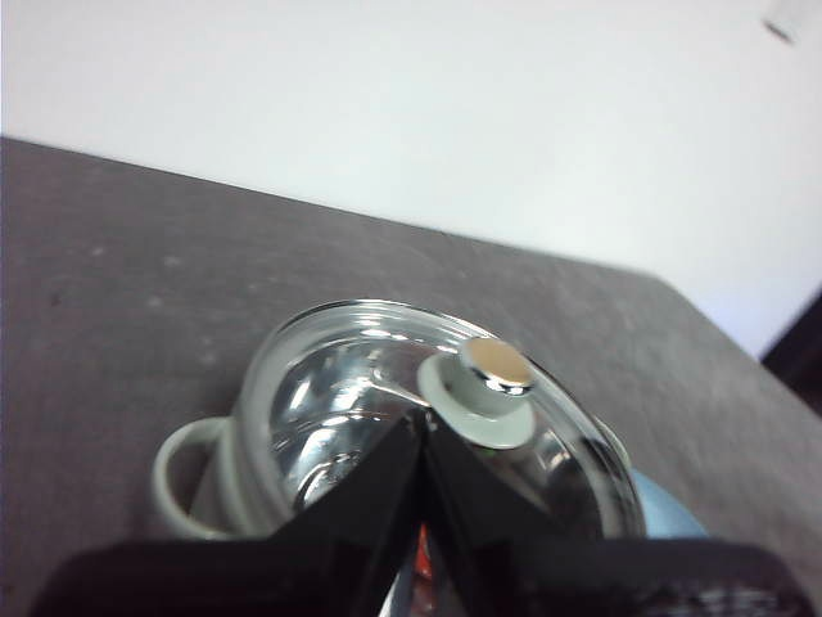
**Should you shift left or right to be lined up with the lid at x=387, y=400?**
left

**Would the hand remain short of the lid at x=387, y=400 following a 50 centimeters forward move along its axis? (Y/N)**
N

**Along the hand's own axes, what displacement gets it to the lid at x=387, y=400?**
2.4 centimeters left, 13.2 centimeters down and 24.7 centimeters forward

